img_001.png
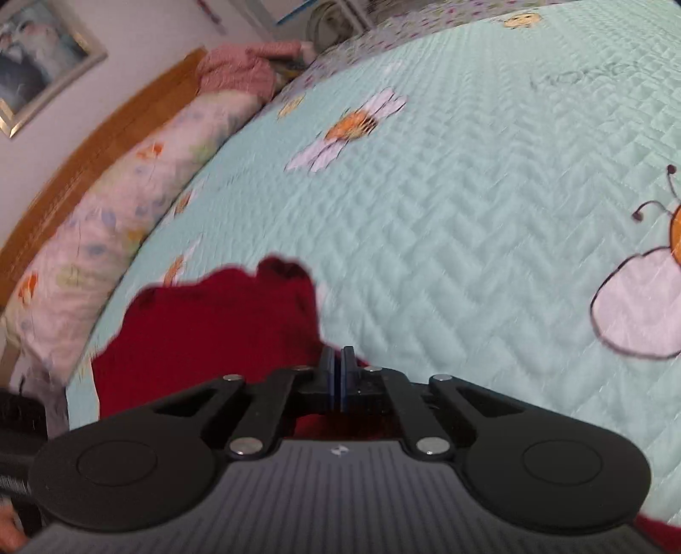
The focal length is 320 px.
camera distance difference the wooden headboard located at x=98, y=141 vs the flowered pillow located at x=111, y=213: 14 in
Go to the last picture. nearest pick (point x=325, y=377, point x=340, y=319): point x=325, y=377
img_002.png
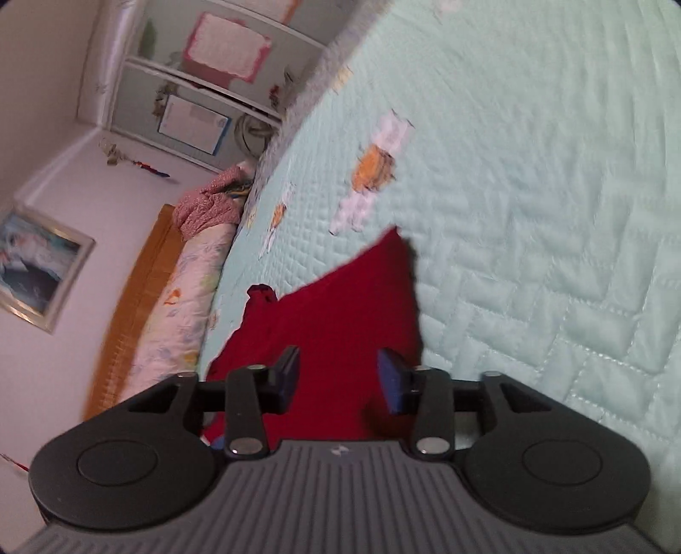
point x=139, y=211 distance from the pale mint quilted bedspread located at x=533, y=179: 97 in
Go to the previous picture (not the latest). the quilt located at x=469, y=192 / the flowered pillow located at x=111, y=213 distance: 37 in
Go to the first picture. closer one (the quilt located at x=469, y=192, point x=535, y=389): point x=535, y=389
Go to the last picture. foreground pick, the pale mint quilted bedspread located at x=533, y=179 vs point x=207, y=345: the pale mint quilted bedspread located at x=533, y=179
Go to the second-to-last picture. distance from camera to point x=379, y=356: 6 in
